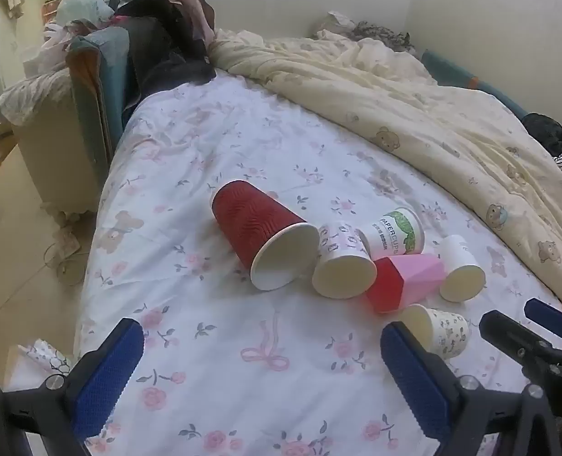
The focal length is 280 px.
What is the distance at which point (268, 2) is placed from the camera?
45.44 inches

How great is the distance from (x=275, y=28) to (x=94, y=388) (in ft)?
5.447

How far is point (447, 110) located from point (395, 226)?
71.6 cm

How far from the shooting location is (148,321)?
23.7cm

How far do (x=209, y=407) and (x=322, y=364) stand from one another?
0.389 feet

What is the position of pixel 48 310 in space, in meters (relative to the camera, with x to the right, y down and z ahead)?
(-0.722, 0.251, 0.624)

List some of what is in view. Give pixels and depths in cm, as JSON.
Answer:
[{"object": "cartoon-print cup", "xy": [437, 330], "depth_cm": 23.0}, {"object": "white cup", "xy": [460, 269], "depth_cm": 31.0}, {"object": "pink faceted cup", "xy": [401, 280], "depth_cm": 27.4}, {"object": "penguin-print cup", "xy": [339, 260], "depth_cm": 27.8}, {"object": "red ribbed cup", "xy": [260, 237], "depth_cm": 26.3}, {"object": "green-leaf paper cup", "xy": [396, 235], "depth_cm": 32.5}]

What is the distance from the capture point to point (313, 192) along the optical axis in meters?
0.445

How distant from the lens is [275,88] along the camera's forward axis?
0.714 meters

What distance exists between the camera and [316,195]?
0.440 metres

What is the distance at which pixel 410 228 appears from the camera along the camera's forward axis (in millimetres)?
330

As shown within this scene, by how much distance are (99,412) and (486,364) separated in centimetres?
40.6

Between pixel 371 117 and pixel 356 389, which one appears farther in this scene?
pixel 371 117

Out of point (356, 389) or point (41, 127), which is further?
point (41, 127)

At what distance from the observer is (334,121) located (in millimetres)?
629

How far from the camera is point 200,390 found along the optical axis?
20.5 cm

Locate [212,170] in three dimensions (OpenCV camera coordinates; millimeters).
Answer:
(-106, -91, 423)

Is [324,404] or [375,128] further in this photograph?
[375,128]
